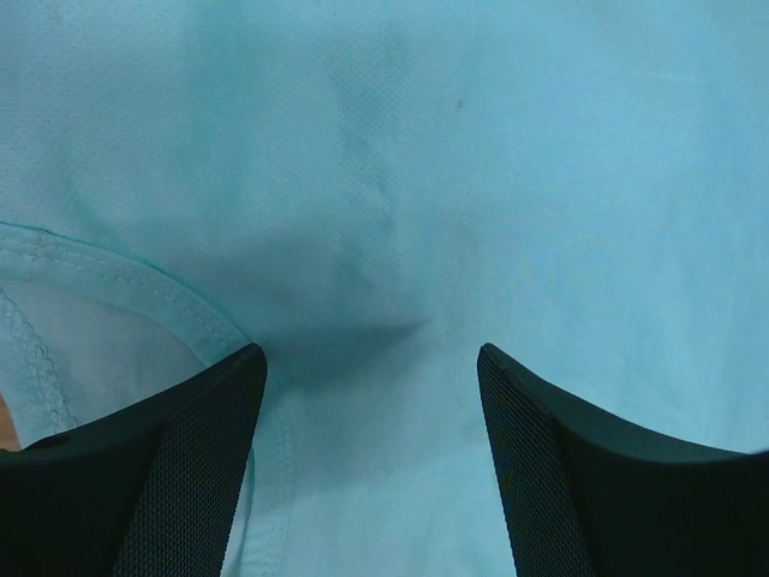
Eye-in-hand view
### Would the gripper still be short of the cloth near 369,189 after advancing 70mm in the direction it points? (Y/N)
N

